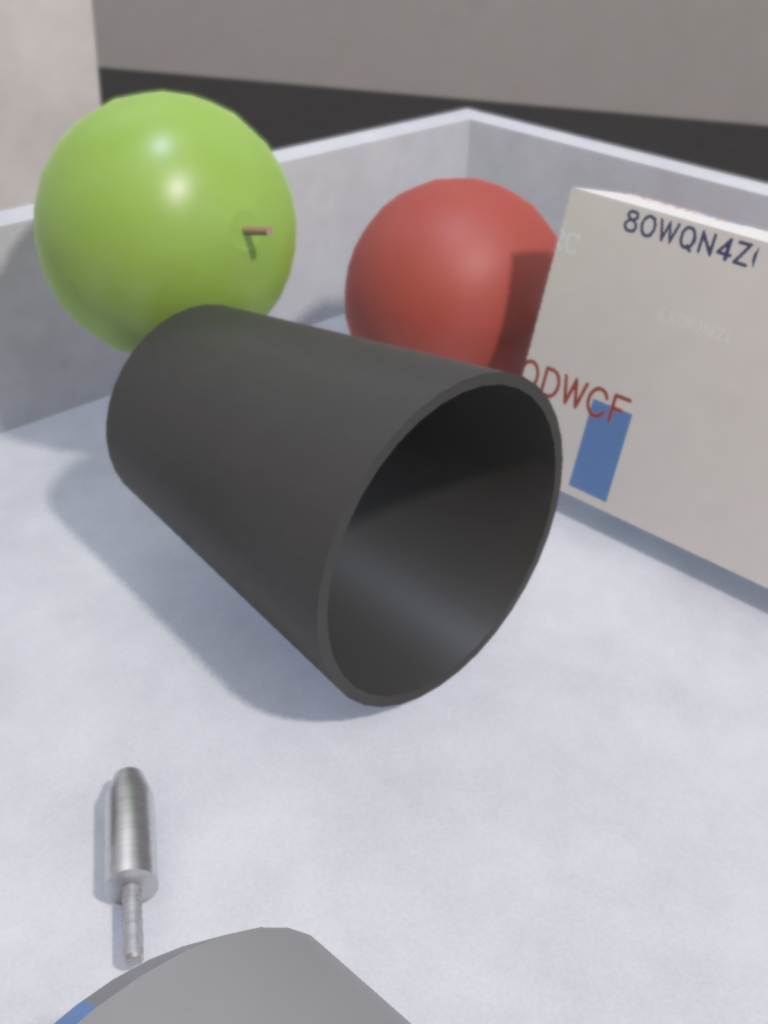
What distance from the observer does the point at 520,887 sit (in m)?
0.25

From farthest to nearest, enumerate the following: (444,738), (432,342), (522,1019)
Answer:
(432,342)
(444,738)
(522,1019)

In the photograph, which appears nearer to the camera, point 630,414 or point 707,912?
point 707,912

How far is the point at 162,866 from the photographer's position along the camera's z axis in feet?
0.83

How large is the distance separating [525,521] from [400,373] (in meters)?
0.07

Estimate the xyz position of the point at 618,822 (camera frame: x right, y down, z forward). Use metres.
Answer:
(0.053, 0.070, 0.268)

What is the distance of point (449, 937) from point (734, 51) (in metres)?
3.57

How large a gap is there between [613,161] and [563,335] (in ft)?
0.49

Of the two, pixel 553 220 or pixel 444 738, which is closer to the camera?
pixel 444 738

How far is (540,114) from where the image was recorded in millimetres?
3469

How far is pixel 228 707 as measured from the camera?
11.67 inches

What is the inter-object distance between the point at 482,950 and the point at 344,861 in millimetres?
36

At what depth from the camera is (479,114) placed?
21.06 inches

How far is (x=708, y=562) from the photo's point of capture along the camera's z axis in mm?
360

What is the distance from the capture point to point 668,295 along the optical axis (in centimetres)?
34.1

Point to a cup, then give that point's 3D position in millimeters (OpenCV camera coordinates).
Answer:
(297, 464), at (-19, -10, 261)

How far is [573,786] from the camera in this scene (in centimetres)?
27.7

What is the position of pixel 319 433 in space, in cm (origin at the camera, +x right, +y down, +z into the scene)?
(-1.4, -1.7, 26.1)
